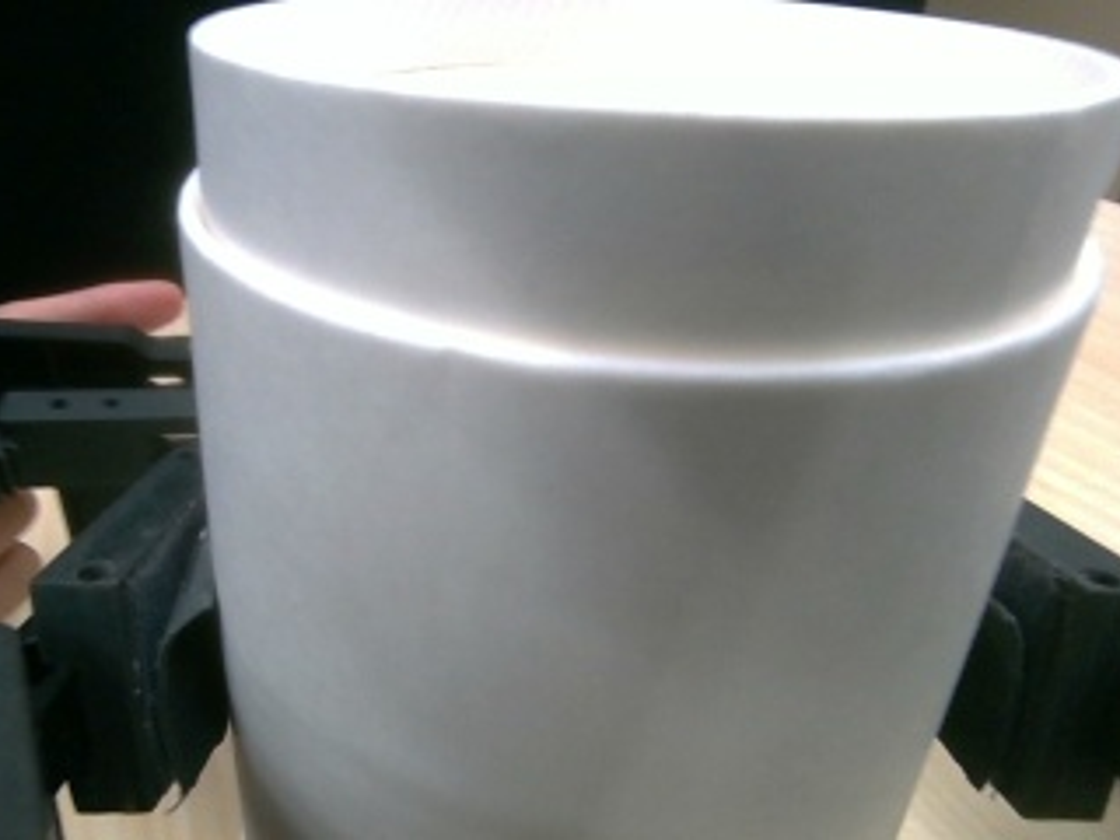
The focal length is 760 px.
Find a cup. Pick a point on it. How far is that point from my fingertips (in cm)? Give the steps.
Where the fingertips would meet: pixel (538, 464), depth ~ 11.2 cm
Cup: pixel (614, 435), depth ~ 4.0 cm
Forward = object depth - fingertip depth = 4.0 - 11.2 = -7.2 cm
Right of the fingertips ~ -0.2 cm
Down from the fingertips ~ -0.6 cm
Straight-line distance = sqrt(forward**2 + right**2 + down**2) = sqrt((-7.2)**2 + (-0.2)**2 + (-0.6)**2) = 7.2 cm
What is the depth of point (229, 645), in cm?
6.6
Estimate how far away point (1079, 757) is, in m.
0.07
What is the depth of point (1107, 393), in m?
0.31
